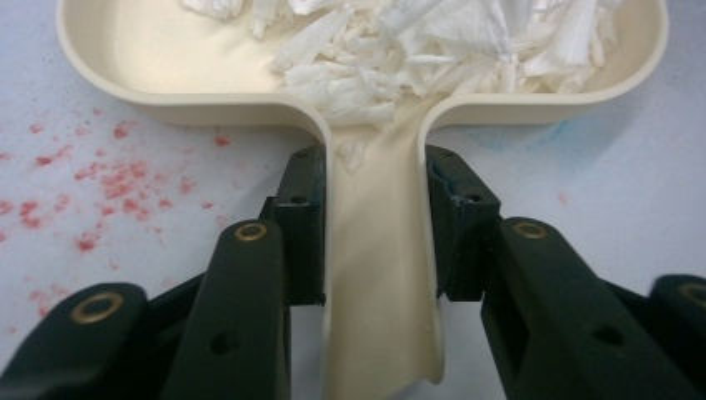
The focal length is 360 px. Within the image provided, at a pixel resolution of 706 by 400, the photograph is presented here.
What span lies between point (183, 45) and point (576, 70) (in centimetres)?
12.1

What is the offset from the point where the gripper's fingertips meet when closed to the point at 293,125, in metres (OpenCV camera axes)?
(-0.023, -0.018, 0.002)

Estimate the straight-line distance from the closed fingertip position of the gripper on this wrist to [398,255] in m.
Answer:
0.02

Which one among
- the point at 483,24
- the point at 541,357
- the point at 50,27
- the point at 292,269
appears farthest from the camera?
the point at 50,27

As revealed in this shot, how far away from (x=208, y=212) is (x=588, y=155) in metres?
0.13

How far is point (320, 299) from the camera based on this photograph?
0.08m

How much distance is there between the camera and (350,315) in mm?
96

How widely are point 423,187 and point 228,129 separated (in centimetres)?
6.7

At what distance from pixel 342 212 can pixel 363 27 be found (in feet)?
0.18

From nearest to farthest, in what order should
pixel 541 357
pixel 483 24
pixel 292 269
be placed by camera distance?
1. pixel 541 357
2. pixel 292 269
3. pixel 483 24

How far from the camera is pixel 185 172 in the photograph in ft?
0.38

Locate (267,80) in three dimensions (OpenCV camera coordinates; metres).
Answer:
(-0.026, -0.036, 0.110)

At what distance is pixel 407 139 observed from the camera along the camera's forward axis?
0.350ft

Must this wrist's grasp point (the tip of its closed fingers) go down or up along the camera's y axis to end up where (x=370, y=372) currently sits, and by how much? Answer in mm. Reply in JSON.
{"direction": "down", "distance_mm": 49}

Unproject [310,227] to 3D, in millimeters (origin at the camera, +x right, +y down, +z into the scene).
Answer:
(-9, 6, 75)

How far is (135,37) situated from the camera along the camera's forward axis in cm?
11.1

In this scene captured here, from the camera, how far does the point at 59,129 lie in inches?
4.60

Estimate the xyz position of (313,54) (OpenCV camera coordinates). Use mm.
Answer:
(-12, -43, 107)

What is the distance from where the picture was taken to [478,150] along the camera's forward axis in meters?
0.12

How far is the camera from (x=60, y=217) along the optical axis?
0.11 metres

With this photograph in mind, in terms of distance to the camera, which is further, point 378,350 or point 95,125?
point 95,125

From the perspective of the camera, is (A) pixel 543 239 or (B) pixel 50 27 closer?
(A) pixel 543 239

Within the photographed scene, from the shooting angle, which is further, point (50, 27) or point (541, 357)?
point (50, 27)

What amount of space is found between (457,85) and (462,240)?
0.05 m

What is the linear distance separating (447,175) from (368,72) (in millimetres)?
41

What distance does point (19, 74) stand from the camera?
0.12m

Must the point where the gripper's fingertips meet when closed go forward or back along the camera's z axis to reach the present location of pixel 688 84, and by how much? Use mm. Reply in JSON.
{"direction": "forward", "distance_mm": 20}
